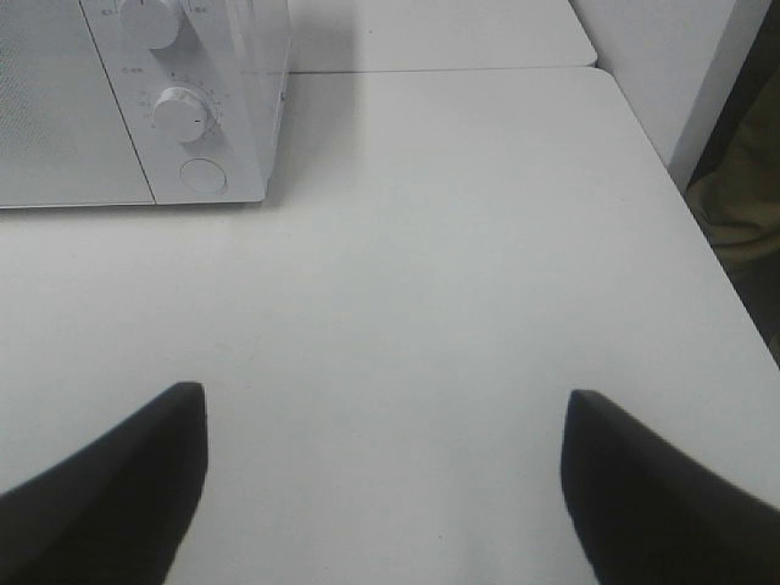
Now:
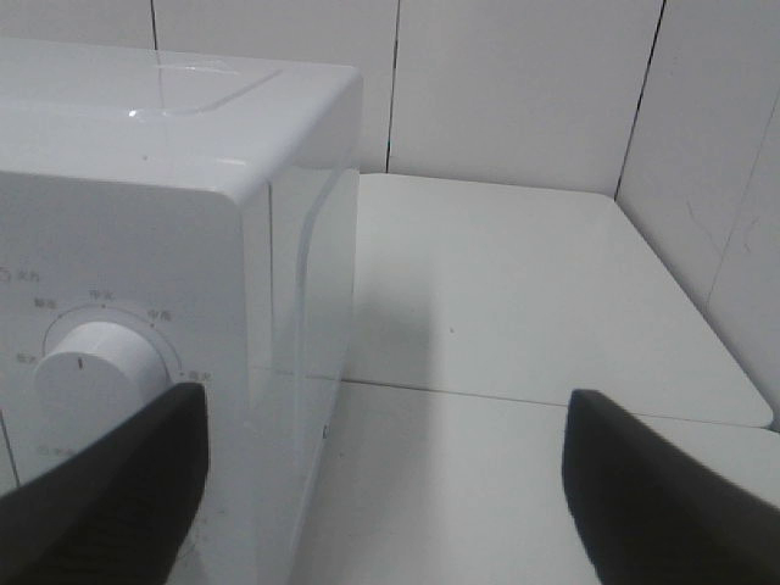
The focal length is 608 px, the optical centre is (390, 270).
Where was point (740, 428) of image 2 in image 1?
[571, 67]
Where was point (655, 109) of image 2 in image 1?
out of view
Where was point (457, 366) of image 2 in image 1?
[374, 54]
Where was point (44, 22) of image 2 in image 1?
out of view
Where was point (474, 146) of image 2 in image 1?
out of view
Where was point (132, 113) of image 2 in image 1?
out of view
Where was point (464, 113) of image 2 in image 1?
out of view
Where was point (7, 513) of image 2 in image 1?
on the gripper
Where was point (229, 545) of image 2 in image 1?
[236, 118]
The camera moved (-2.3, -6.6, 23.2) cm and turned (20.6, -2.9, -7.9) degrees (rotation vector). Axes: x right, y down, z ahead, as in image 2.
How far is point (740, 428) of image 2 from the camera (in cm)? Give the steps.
Same point in image 1: (571, 67)
Lens distortion: small
With the camera's turn undone = (571, 67) rotated by (-20.6, 2.9, 7.9) degrees = (607, 318)
Disparity in x = 607 - 740 = -133 px
Pixels from centre = 607 - 390 = 217 px
Depth = (focal length · move right - pixels from centre · move ahead) / disparity = (608 · (-2.3) - 217 · 23.2) / (-133) = (-1398.4 - 5034.4) / (-133) = -6432.8 / (-133) = 48.4 cm
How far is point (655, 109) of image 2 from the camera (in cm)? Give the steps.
Same point in image 1: out of view, so can't triangulate
Depth ≈ 84.0 cm
